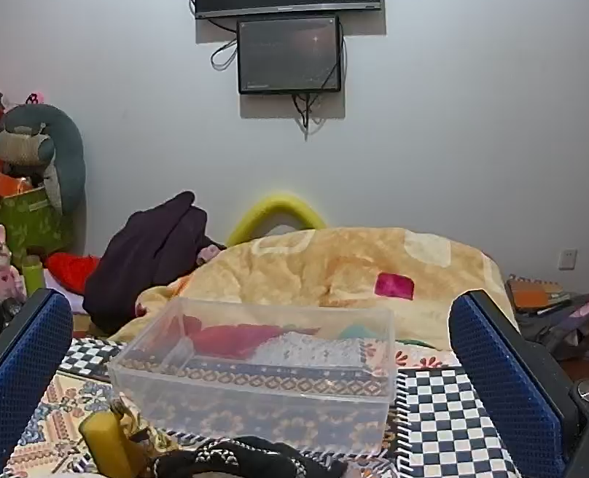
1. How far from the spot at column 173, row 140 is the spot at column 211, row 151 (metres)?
0.173 metres
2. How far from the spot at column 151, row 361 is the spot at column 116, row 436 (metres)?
0.139 metres
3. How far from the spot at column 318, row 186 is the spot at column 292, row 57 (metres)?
0.515 metres
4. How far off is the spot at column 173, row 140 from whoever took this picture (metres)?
1.806 metres
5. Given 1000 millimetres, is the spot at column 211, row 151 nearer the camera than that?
No
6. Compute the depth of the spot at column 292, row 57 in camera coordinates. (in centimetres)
157.8 centimetres
